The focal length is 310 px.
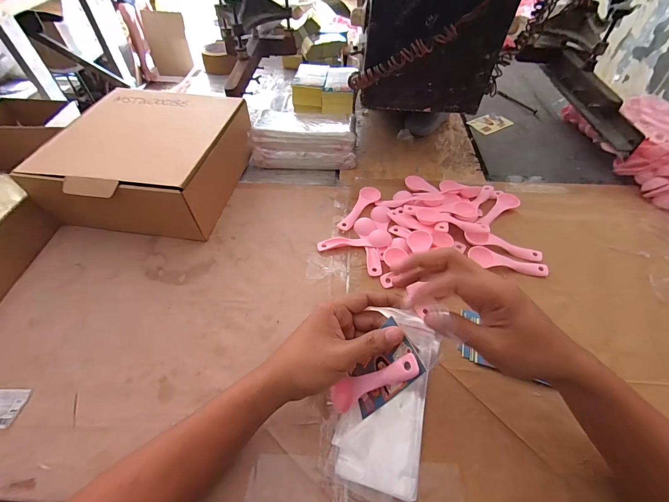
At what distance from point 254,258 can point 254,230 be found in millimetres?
56

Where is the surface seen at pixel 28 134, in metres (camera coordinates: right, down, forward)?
(-0.786, -0.299, 0.806)

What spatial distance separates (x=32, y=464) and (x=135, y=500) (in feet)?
0.510

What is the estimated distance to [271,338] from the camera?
396 millimetres

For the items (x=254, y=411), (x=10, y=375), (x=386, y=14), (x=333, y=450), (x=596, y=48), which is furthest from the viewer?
(x=596, y=48)

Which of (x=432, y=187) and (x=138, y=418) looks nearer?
(x=138, y=418)

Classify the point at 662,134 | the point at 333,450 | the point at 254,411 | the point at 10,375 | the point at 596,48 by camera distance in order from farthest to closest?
the point at 596,48
the point at 662,134
the point at 10,375
the point at 333,450
the point at 254,411

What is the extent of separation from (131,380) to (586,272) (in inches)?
24.77

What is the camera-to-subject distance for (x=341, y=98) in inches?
23.91

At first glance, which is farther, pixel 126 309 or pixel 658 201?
pixel 658 201

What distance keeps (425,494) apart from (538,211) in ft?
1.484

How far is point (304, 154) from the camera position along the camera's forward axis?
1.947 feet

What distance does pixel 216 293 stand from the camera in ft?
1.426

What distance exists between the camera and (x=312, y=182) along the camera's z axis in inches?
23.24

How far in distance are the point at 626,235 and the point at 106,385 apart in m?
0.757

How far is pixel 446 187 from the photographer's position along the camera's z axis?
0.558 metres

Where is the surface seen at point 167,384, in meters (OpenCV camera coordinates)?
(-0.192, 0.153, 0.361)

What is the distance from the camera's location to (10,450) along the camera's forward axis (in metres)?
0.321

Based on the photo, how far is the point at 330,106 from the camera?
618mm

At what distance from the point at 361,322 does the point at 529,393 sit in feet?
0.716

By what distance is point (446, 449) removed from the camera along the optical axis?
0.332 metres

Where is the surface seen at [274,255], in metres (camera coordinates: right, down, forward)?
(-0.090, 0.007, 0.471)

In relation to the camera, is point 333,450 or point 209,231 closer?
point 333,450
